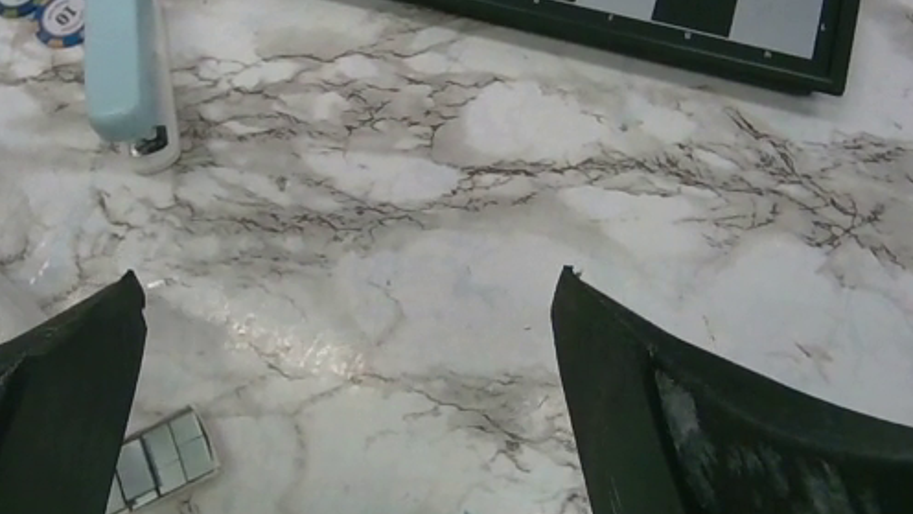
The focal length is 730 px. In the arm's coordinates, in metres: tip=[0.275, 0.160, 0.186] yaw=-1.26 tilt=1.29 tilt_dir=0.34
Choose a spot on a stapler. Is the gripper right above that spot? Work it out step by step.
Stapler: pixel (127, 74)
Spot straight below the gripper: (415, 417)
Gap right in the picture ≈ -0.120 m
Gap up in the picture ≈ 0.145 m
Picture right, in the arm's axes = (cos(yaw), sin(yaw)) = (cos(-1.26), sin(-1.26)) = (0.306, -0.952)
Picture up, in the arm's axes = (-sin(yaw), cos(yaw)) = (0.952, 0.306)
Move = gap right * picture right + gap up * picture up = -0.120 * (0.306, -0.952) + 0.145 * (0.952, 0.306) = (0.101, 0.159) m
Goal = tip + move = (0.275, 0.160) + (0.101, 0.159) = (0.376, 0.319) m
Distance to move = sqrt(0.101^2 + 0.159^2) = 0.188 m
Lined up (within 0.02 m)? 0.188 >= 0.02, so no
